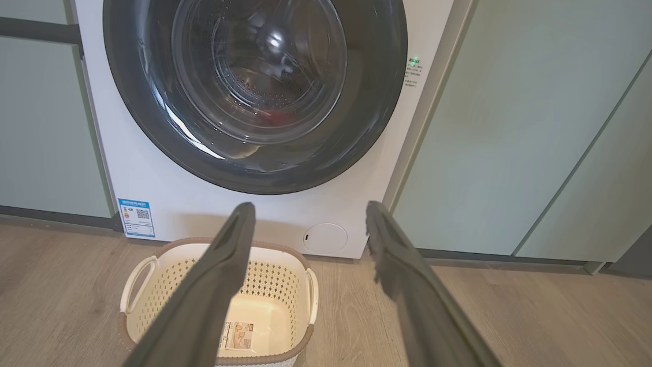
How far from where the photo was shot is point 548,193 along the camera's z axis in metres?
0.724

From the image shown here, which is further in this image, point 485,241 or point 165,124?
point 485,241

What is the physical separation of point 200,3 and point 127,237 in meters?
0.630

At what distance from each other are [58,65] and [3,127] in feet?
0.690

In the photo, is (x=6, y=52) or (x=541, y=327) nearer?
(x=6, y=52)

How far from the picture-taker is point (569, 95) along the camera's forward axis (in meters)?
0.576

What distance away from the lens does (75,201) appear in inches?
25.00

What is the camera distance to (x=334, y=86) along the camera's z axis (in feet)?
1.693

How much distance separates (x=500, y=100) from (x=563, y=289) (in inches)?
28.64

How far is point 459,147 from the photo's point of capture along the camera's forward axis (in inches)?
24.44

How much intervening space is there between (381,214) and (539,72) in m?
0.639

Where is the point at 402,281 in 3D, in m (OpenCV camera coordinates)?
(0.021, 0.026, 0.077)

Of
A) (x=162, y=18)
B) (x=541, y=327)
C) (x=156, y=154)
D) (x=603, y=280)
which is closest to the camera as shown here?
(x=162, y=18)

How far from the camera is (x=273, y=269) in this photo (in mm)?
617

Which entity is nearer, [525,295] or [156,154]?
[156,154]

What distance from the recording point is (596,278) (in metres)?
0.971

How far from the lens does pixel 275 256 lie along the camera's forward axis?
60.3 centimetres

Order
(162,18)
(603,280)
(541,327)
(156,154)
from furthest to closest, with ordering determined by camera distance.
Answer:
(603,280) > (541,327) > (156,154) > (162,18)

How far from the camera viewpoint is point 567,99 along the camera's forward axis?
1.903 ft

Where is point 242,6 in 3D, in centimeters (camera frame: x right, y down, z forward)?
(-14.0, -29.6, 45.6)

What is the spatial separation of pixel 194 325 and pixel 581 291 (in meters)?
1.236

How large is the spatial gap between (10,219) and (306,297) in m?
0.845

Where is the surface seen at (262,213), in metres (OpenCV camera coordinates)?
(-0.153, 0.072, 0.677)
